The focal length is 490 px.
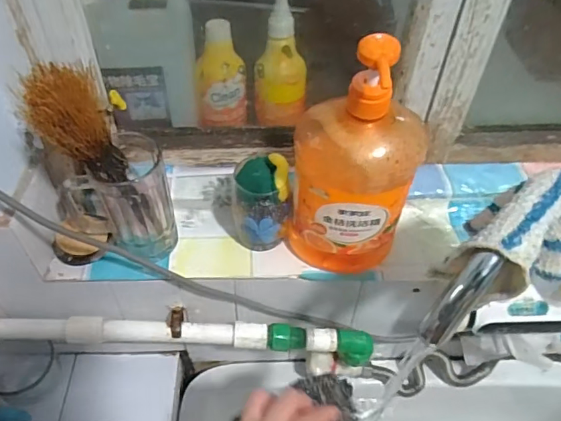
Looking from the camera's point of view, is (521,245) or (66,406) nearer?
(521,245)

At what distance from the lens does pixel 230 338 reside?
23.00 inches

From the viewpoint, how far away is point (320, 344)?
595 millimetres

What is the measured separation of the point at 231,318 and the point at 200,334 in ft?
0.170

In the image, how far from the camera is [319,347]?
0.595 meters

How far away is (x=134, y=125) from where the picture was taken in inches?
24.73

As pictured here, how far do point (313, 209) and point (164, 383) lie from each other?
13.71 inches

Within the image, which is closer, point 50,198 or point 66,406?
point 50,198

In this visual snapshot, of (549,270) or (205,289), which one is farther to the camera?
(205,289)

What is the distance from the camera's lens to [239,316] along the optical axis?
2.031 feet

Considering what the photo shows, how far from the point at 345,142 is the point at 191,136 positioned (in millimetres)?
252

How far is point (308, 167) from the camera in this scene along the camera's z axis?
463 mm

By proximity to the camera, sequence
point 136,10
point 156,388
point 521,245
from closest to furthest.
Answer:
1. point 521,245
2. point 136,10
3. point 156,388

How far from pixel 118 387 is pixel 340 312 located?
0.325 m

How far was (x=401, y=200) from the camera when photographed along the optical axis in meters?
0.496

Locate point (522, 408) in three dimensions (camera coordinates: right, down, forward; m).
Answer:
(0.401, 0.331, 0.828)

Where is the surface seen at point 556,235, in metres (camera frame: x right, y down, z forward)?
(0.200, 0.019, 0.373)

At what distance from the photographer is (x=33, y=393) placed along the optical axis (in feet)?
2.024

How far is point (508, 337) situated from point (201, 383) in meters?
0.404

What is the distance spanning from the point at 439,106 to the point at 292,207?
0.212 meters

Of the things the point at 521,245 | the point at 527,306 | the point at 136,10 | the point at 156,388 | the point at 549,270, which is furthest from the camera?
the point at 156,388

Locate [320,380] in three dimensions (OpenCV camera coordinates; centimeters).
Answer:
(3.6, 15.6, 44.4)

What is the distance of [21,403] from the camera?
1.968 ft
